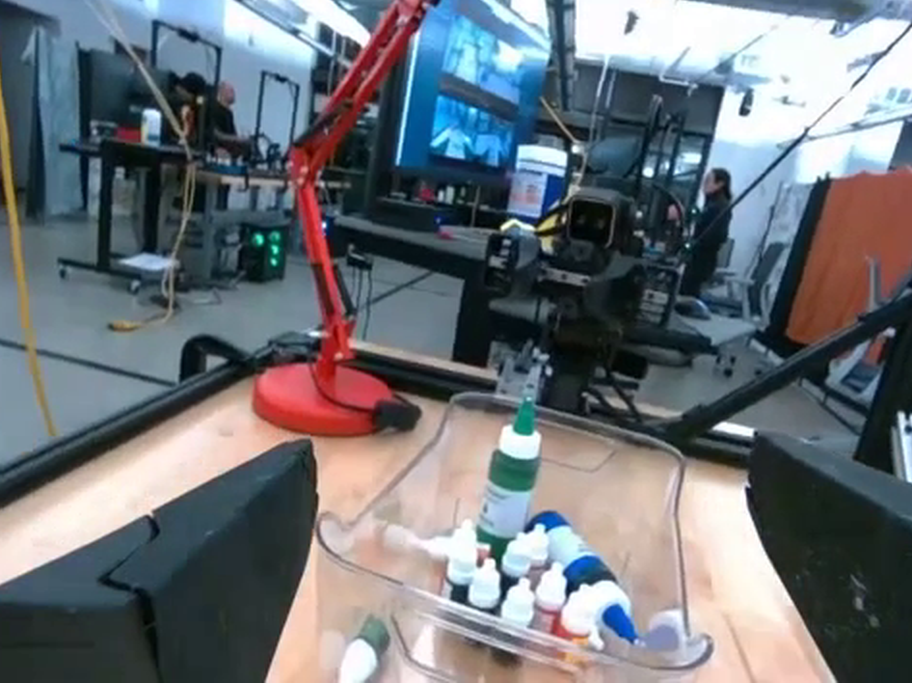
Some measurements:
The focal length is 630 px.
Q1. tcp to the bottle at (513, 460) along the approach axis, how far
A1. 26.1 cm

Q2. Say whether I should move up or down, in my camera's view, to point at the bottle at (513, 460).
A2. down

